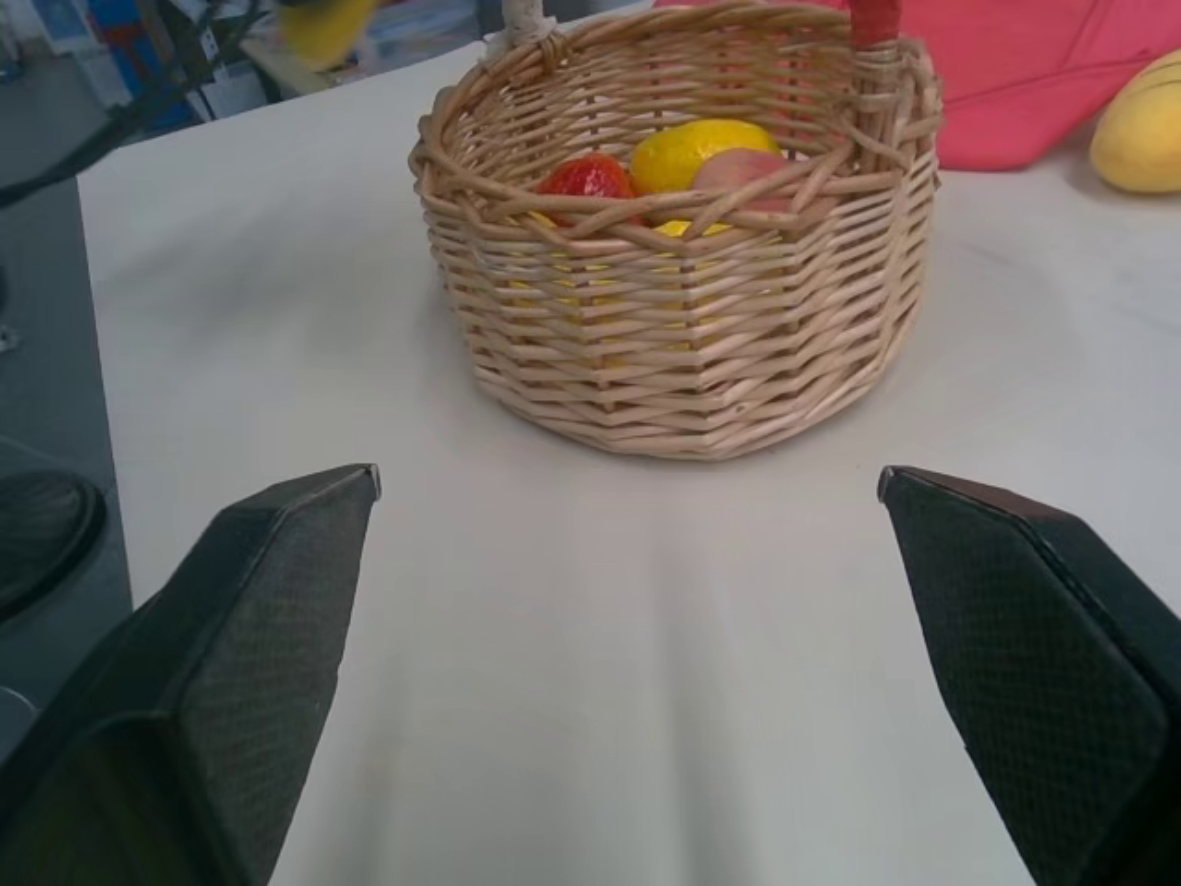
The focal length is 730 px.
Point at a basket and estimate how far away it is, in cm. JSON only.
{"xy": [707, 342], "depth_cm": 21.4}
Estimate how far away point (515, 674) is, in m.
0.22
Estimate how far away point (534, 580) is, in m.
0.24
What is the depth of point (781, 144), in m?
0.34
